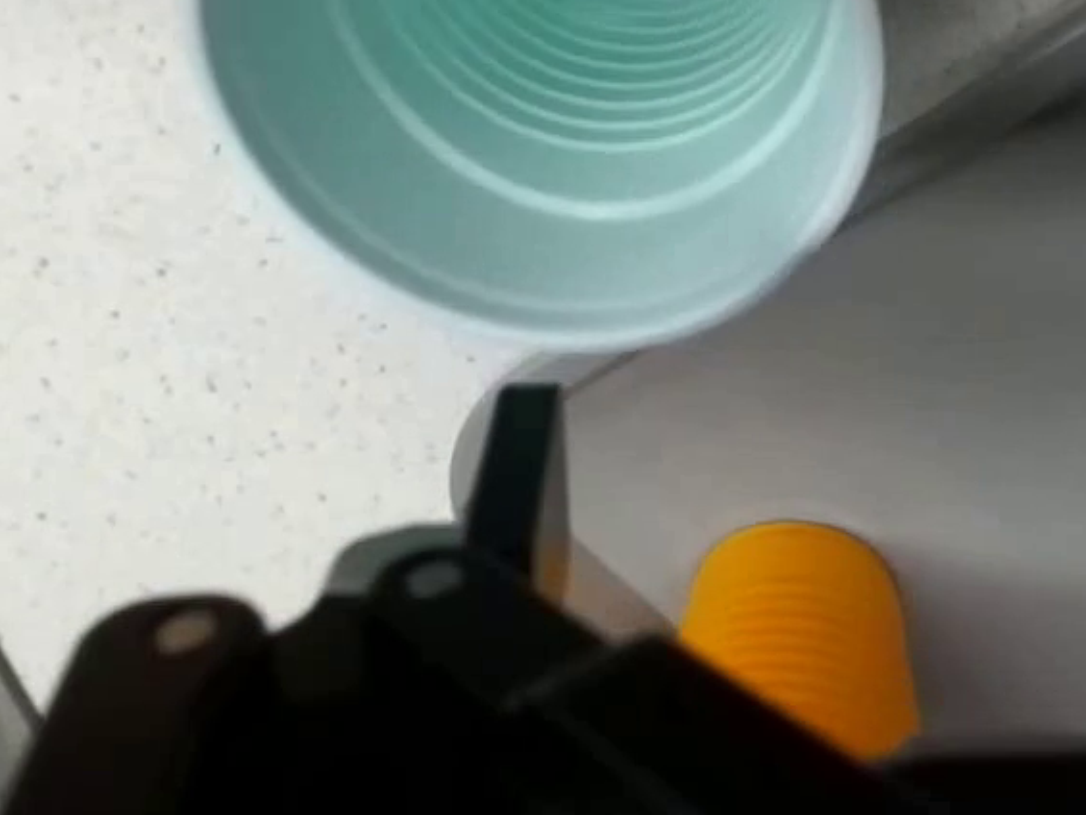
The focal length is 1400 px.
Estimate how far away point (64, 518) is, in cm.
41.4
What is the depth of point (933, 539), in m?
0.379
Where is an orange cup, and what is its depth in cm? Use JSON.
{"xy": [790, 610], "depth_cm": 35.4}
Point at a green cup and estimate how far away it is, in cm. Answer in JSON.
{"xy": [535, 24], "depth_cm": 24.7}
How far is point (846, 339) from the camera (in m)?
0.344
